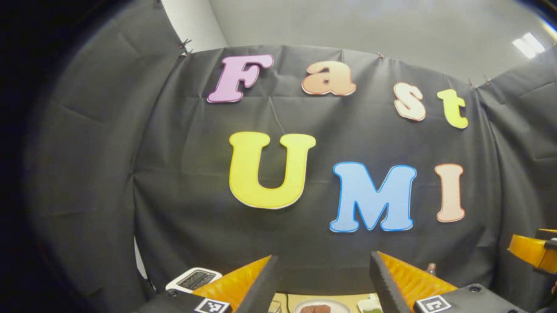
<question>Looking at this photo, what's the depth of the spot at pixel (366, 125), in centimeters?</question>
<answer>about 76.8 cm</answer>
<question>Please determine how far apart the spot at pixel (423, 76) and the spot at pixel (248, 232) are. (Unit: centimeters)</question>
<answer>about 132.5 cm</answer>
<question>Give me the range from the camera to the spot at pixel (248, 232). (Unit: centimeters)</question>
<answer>about 71.5 cm</answer>
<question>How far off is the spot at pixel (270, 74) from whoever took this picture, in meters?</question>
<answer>about 0.893 m</answer>
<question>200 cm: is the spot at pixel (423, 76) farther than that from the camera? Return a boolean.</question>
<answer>false</answer>
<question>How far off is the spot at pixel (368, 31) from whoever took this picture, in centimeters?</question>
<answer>about 159.1 cm</answer>
